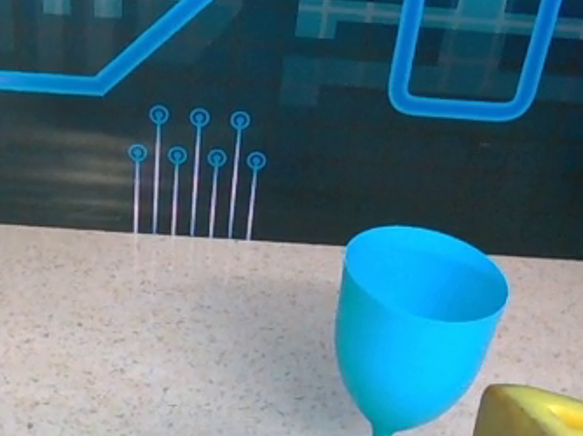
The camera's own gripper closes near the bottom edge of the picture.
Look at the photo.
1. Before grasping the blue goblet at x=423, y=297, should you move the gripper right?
yes
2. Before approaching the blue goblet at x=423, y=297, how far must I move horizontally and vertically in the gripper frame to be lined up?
right by 0.112 meters and down by 0.167 meters
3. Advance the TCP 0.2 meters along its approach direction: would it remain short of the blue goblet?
yes
